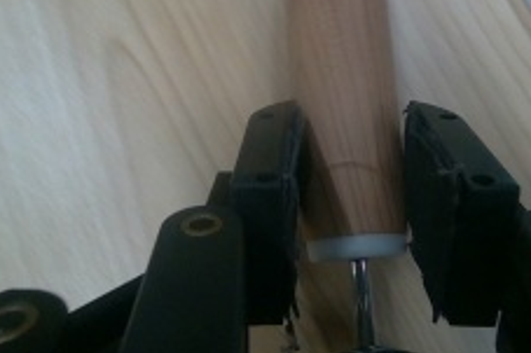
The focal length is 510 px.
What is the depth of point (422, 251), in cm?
8.6
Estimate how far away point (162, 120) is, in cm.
12.3
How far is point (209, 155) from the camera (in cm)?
12.2
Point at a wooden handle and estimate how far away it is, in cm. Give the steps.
Position in the image: (338, 12)
Edge pixels: (290, 53), (388, 46)
Apparent size = sqrt((388 - 290)**2 + (53 - 46)**2) = 98 px
True size ~ 1.9 cm
Distance = focal length * true size / apparent size = 510 * 1.9 / 98 = 9.9 cm
